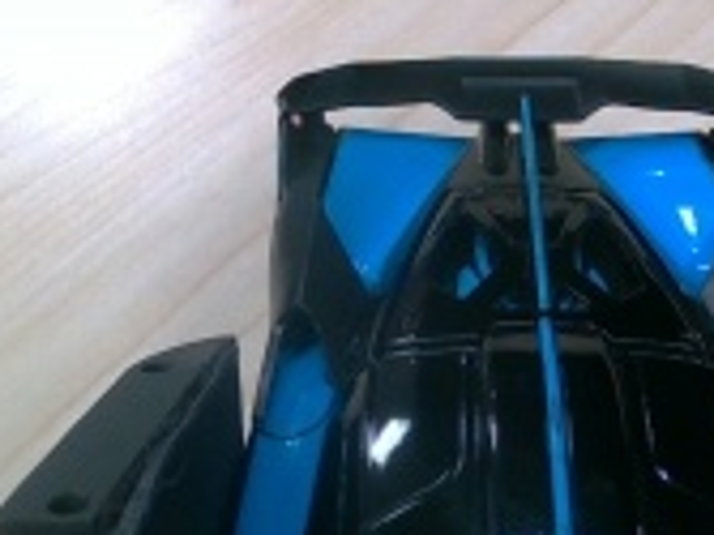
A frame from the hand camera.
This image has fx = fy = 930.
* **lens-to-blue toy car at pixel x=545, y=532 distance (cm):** 7.6
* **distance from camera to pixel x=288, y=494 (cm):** 8.4
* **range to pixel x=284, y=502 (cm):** 8.4
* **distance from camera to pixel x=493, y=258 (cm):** 9.2
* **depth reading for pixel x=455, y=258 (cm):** 9.3
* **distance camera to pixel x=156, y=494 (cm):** 7.1
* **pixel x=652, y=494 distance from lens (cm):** 7.7
